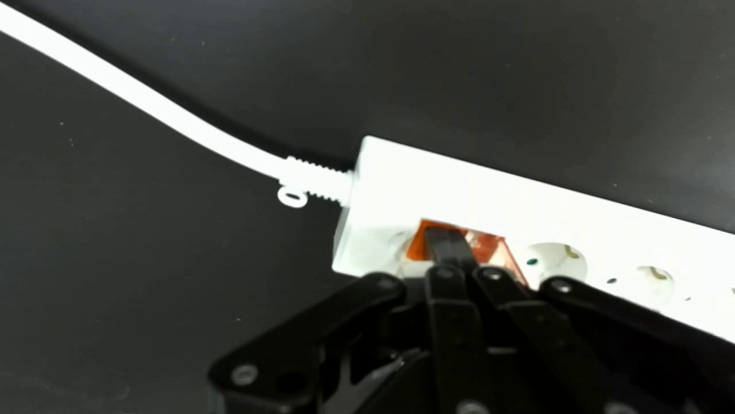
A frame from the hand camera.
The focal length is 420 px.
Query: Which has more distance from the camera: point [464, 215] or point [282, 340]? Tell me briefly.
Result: Point [464, 215] is the farther one.
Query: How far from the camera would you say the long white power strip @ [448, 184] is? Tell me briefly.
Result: The depth is 17.9 cm.
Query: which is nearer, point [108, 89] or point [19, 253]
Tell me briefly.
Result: The closer one is point [108, 89].
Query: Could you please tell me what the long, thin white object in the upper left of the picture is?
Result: It is a white electrical cable.
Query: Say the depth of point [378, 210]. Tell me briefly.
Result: About 17.6 cm.
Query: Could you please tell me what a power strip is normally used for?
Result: It is normally used to plug several electrical devices into a single wall outlet.
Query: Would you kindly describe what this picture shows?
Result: A black robotic gripper is touching the orange-red switch of a white power strip with a white cord, which lies on a dark surface.
